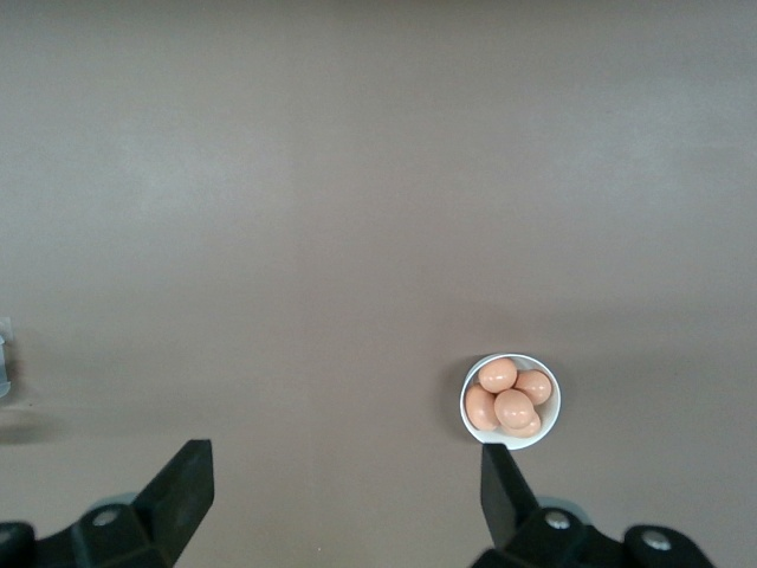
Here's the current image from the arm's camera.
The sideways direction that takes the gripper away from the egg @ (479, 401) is left.
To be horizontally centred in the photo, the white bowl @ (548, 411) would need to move left.
